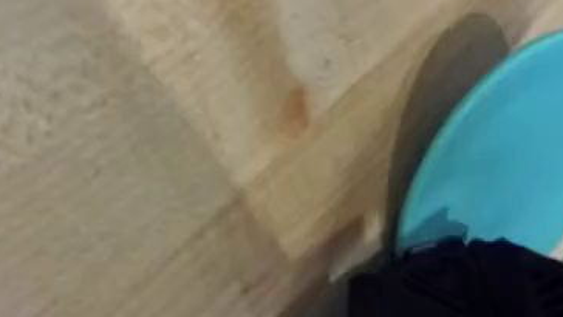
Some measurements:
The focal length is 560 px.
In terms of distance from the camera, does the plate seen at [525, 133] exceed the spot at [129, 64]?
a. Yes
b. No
a. Yes
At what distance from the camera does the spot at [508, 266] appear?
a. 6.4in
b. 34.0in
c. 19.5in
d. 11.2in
a. 6.4in
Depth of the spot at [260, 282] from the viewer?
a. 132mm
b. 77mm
a. 132mm
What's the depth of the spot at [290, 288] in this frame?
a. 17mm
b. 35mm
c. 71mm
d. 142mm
d. 142mm
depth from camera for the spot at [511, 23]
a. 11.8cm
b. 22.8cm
b. 22.8cm
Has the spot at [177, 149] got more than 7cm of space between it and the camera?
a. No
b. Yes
b. Yes
